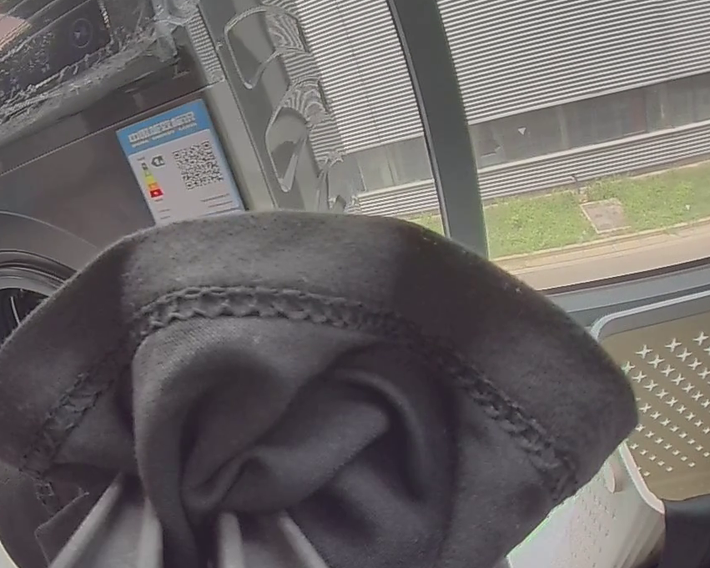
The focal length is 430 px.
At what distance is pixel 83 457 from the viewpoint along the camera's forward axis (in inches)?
2.55

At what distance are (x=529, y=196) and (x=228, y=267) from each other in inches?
38.20

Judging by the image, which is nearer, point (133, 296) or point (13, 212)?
point (133, 296)

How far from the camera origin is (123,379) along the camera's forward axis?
65 mm

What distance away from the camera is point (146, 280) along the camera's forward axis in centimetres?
6.4

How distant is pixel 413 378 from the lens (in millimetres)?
79

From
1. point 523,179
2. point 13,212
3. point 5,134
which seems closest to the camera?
point 5,134

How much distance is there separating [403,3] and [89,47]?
22.25 inches

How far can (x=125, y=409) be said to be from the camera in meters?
0.066

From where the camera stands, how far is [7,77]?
0.210m

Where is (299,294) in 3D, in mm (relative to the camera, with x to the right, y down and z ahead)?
(-8, 2, 68)

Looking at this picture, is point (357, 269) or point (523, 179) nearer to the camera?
point (357, 269)

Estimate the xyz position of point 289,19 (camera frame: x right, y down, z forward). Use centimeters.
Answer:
(-5.7, -30.6, 45.3)

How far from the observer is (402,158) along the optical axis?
88.6 centimetres

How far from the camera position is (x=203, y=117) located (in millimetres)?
232

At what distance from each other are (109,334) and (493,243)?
1.010 metres

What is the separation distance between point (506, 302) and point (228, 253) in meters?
0.048

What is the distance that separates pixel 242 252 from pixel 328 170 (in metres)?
0.420

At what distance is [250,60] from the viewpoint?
29.4 cm

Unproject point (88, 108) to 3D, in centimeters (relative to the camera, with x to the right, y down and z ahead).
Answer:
(-16.6, -11.4, 22.7)

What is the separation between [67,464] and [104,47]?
236 mm

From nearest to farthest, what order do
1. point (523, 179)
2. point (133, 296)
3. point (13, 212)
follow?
point (133, 296) → point (13, 212) → point (523, 179)
